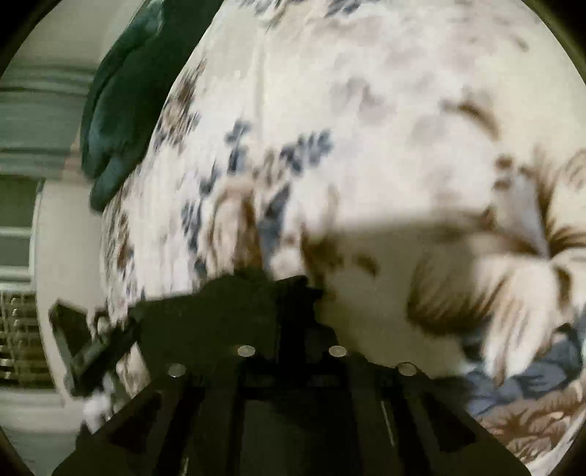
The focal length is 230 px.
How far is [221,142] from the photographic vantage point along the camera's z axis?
0.602ft

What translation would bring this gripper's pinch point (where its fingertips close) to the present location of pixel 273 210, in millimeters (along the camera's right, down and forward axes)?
(-9, -60, 9)

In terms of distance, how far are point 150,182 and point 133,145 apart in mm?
124

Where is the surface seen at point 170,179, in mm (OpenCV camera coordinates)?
(-153, -91, 255)

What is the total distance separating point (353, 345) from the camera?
101mm

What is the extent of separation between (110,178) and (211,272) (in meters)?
0.535

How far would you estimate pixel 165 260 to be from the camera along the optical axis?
25.6 cm

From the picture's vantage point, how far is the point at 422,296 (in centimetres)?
8.3

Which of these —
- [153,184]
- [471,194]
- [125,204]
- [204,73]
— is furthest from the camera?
[125,204]

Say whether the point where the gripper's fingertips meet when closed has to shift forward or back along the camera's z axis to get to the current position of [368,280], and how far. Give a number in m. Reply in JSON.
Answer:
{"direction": "back", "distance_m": 0.030}

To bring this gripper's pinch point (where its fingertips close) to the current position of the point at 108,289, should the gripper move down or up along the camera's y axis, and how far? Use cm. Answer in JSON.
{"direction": "down", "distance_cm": 11.2}

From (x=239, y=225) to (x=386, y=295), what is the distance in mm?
111

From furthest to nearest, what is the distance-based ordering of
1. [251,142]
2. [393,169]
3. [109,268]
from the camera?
[109,268] → [251,142] → [393,169]

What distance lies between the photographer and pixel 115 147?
0.979ft

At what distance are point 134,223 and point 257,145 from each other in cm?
34.2

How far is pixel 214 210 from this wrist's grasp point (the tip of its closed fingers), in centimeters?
10.9

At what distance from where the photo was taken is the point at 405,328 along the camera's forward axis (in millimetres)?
86

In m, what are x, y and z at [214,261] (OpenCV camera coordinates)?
(-0.060, 0.011, 0.181)

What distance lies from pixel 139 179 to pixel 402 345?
476mm

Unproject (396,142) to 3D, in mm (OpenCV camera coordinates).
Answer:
(53, -51, 89)

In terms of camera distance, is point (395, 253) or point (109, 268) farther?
point (109, 268)

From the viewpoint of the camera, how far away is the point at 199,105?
0.223 m

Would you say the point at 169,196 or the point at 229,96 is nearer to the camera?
the point at 229,96

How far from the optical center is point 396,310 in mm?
89

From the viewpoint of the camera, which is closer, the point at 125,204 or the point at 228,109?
the point at 228,109

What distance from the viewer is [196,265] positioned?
203 millimetres

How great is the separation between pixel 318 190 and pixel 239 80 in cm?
16.1
